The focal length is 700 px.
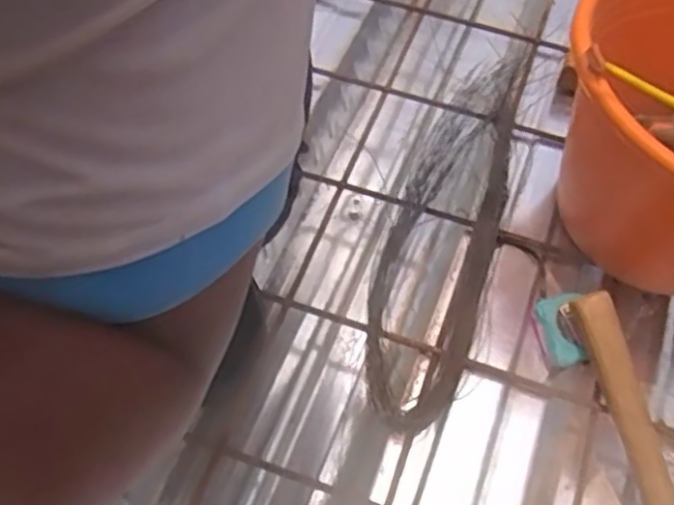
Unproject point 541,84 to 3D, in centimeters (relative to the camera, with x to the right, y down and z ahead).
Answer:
(24.5, -20.2, 83.2)

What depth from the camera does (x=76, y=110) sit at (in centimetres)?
15.7

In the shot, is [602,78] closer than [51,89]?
No

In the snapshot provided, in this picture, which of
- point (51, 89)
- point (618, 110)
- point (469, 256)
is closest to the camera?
point (51, 89)

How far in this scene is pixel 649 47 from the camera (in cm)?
71.4

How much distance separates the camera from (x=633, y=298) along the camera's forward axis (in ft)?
2.487

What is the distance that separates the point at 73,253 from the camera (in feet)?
0.573

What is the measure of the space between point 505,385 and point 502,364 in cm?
2.0

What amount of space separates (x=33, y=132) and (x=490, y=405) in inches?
21.81

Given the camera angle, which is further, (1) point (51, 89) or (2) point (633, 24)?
(2) point (633, 24)

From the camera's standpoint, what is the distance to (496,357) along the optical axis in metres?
0.644

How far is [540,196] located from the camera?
770 millimetres

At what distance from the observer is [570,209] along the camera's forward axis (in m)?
0.703

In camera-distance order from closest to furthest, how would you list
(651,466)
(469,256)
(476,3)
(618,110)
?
(618,110)
(651,466)
(469,256)
(476,3)

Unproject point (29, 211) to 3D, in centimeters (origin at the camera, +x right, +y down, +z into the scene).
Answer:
(-7.1, -0.9, 16.6)

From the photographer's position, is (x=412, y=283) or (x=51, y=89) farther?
(x=412, y=283)

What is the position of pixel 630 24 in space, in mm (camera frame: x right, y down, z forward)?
(305, -237, 716)

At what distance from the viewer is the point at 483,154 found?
78.1cm

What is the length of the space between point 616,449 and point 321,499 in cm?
29.1

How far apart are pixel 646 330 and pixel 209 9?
0.692m

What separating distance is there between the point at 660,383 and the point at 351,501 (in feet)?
1.120

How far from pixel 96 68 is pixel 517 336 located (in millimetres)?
585

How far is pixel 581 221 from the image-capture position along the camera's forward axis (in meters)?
0.681
